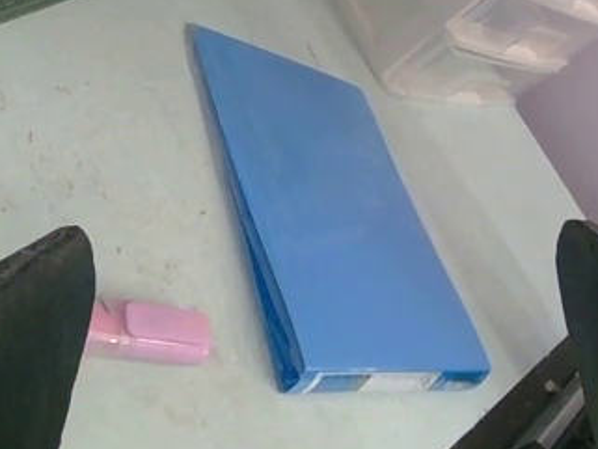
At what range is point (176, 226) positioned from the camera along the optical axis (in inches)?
15.30

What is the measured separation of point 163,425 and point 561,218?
521 millimetres

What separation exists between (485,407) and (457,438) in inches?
1.71

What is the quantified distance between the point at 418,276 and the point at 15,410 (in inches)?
15.65

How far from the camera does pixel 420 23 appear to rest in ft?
1.962

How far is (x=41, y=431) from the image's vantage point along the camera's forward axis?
0.125 m

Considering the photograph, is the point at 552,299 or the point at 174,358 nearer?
the point at 174,358

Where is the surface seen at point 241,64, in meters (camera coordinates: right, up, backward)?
(-0.035, 0.099, -0.490)

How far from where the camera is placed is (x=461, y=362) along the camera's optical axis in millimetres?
472

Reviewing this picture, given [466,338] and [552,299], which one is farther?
[552,299]

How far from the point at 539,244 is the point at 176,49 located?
0.374m

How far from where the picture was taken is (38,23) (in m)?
0.389

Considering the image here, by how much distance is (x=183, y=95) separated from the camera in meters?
0.442

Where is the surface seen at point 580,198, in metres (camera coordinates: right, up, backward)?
(0.303, 0.028, -0.848)

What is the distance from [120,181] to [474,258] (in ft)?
0.982

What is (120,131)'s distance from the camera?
1.290ft

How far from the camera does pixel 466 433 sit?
0.475 metres

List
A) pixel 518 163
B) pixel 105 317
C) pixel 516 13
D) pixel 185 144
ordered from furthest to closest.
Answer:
1. pixel 518 163
2. pixel 516 13
3. pixel 185 144
4. pixel 105 317

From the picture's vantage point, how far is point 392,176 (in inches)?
21.55

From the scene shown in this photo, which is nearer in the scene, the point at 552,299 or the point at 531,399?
the point at 531,399

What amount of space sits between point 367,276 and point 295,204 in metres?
0.059

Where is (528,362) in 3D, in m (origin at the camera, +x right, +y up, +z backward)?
(0.161, -0.096, -0.567)

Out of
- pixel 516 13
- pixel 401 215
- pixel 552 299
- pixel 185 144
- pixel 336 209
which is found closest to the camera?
pixel 185 144
